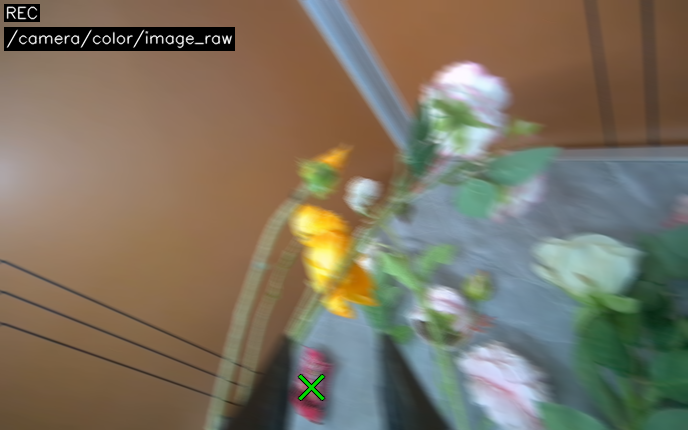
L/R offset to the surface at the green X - Left by 1.4 inches.
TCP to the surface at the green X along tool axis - 6.5 inches.
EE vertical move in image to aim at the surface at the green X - Down.
